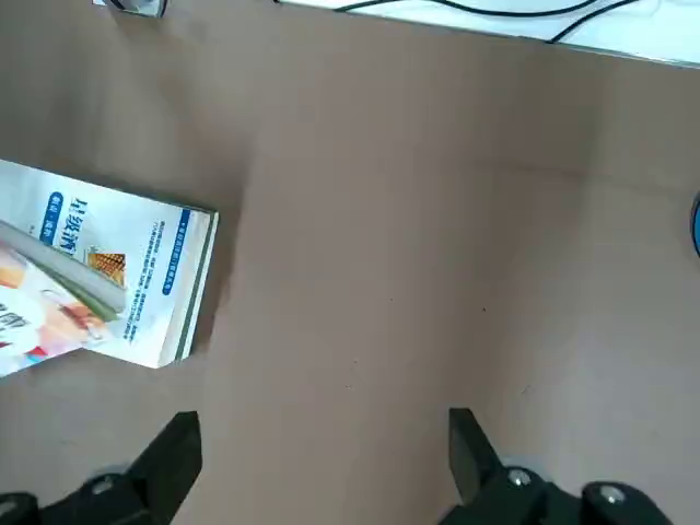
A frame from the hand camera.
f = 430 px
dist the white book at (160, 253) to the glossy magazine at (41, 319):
119 mm
